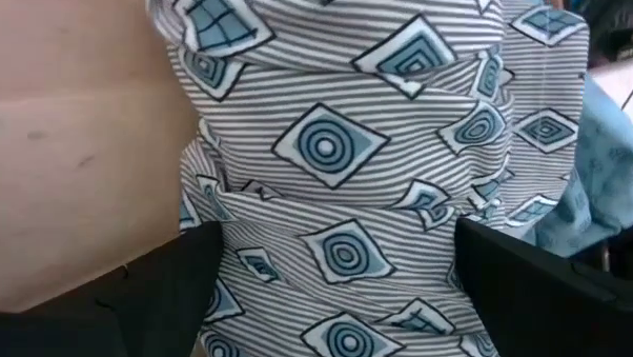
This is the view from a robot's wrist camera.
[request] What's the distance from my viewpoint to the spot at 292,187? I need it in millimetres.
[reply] Estimated at 88 millimetres.
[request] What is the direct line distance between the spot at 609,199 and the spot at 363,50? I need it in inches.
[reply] Estimated: 7.5 inches.
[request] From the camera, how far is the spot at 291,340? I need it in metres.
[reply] The camera is 0.095 metres from the spot at 291,340.
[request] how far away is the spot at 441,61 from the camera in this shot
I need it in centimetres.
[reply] About 8.1 centimetres.
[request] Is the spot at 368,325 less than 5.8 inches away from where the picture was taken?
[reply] yes
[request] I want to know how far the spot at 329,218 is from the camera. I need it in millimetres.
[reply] Its depth is about 87 millimetres.
